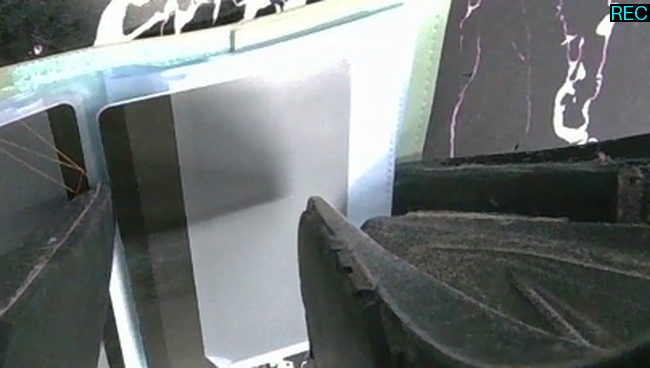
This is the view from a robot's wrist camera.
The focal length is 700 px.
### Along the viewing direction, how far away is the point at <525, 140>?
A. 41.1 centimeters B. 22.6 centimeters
B

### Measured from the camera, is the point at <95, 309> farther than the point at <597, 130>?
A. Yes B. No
B

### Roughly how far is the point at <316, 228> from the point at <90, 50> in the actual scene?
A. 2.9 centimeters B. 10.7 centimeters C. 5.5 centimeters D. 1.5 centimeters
C

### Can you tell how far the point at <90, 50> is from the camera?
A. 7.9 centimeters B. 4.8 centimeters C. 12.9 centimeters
C

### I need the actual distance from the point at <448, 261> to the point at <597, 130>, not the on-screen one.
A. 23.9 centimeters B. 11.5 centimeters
B

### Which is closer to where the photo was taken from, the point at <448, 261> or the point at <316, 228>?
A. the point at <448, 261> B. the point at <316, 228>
B

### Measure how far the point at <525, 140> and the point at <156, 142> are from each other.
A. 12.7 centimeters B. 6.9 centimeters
A

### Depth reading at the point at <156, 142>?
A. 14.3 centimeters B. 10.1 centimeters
A

